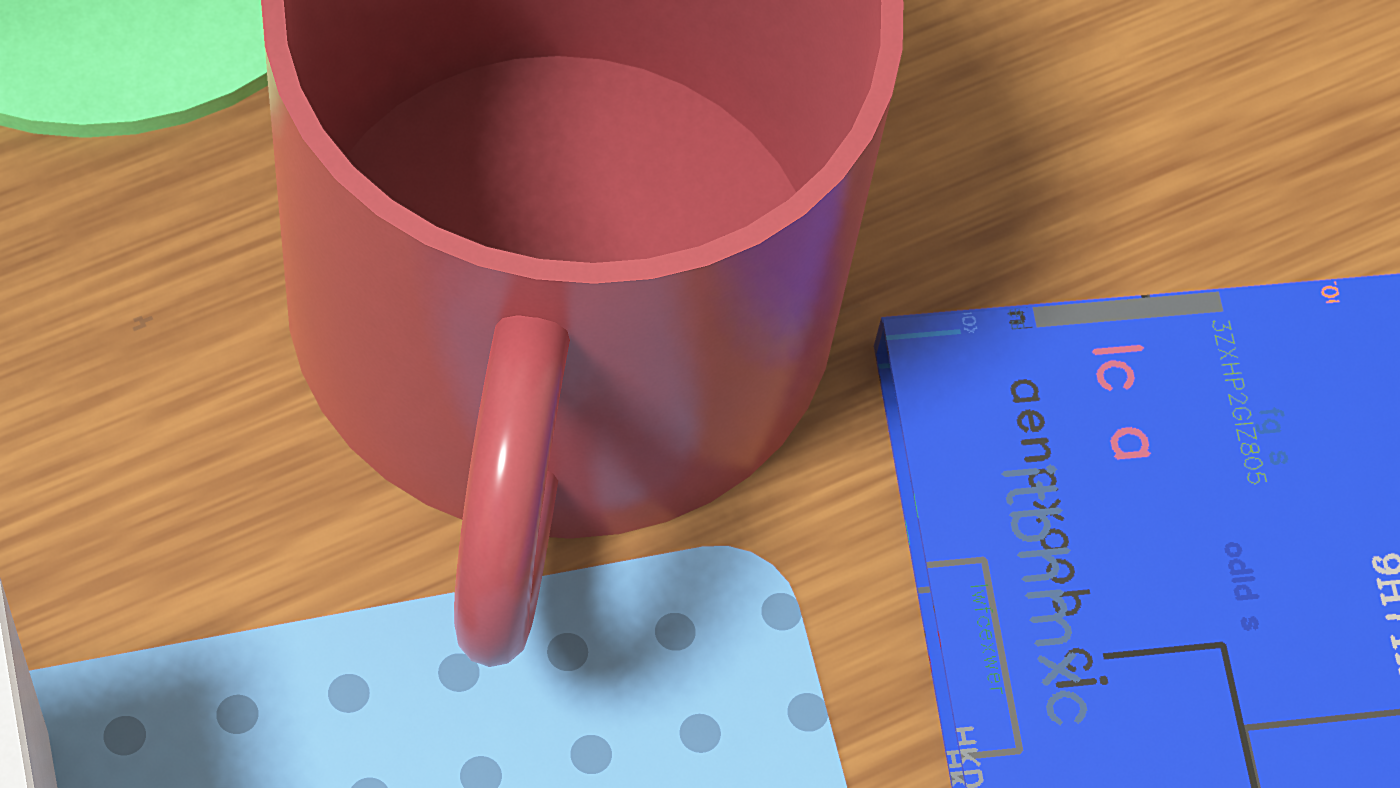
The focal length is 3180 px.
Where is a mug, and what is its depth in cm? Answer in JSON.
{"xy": [575, 182], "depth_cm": 50.0}
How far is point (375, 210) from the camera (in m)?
0.408
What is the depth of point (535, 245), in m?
0.494
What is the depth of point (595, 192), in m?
0.500
